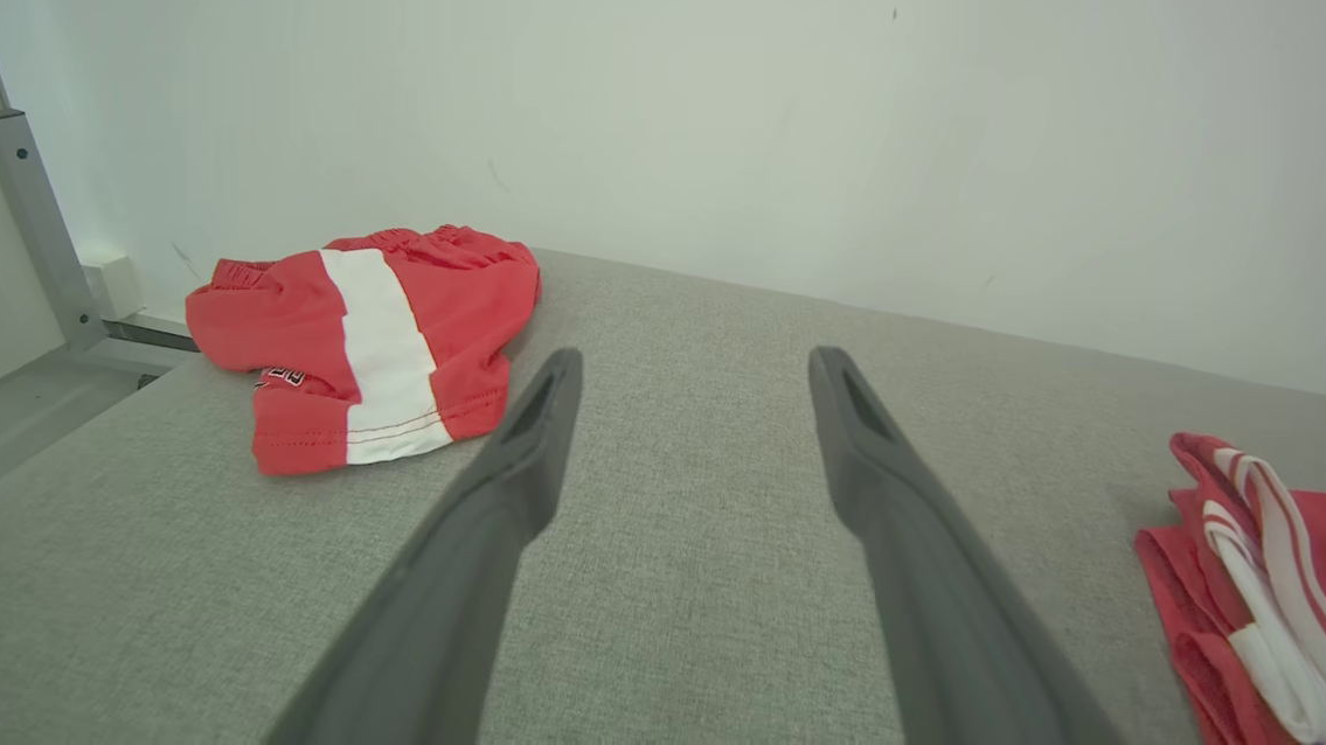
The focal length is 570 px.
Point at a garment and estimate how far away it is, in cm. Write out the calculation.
Pixel: (374, 320)
Edge pixels: (241, 371), (528, 320)
Apparent size = sqrt((528 - 241)^2 + (371 - 320)^2) = 291 px
True size: about 16.0 cm
Distance = focal length * true size / apparent size = 570 * 16.0 / 291 = 31.3 cm
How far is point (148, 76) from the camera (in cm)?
63.7
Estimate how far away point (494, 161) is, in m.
0.64
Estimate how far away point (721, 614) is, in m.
0.22
